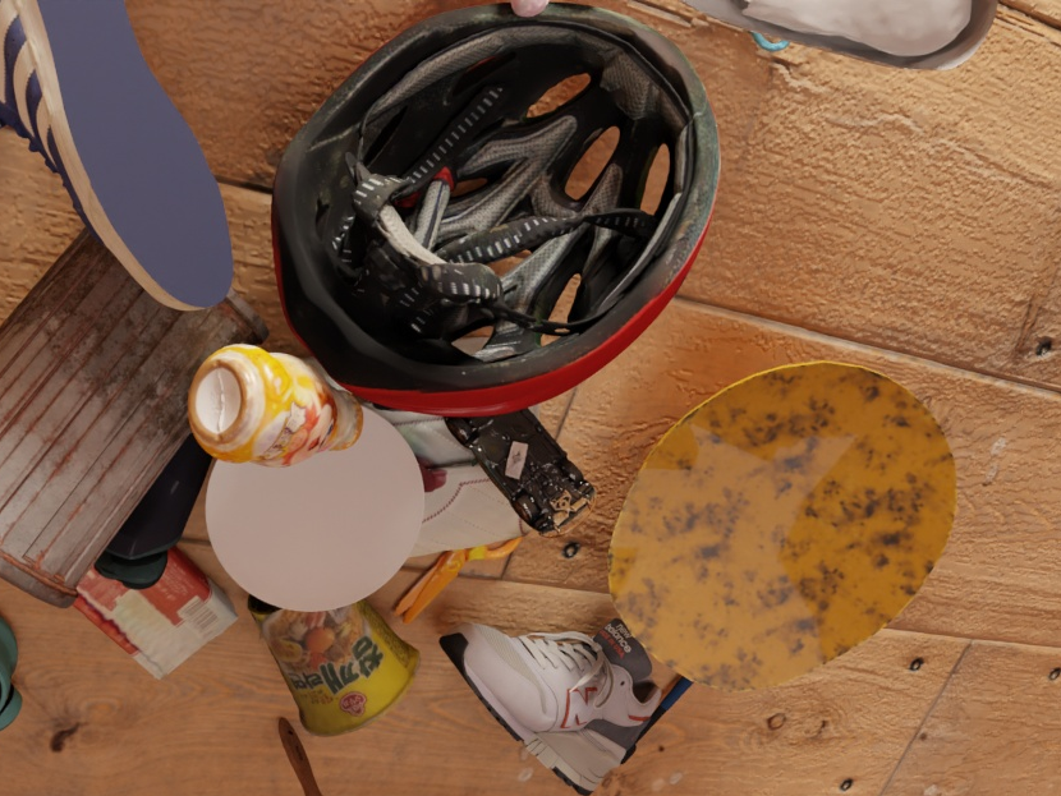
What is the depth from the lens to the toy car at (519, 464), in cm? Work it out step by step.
Edge pixels: (463, 418), (556, 532)
Physical size across the line of sight: about 9.2 cm
Apparent size = sqrt((556 - 463)^2 + (532 - 418)^2) = 147 px
Focal length: about 1170 px
Depth = focal length * physical size / apparent size = 1170 * 9.2 / 147 = 73.2 cm
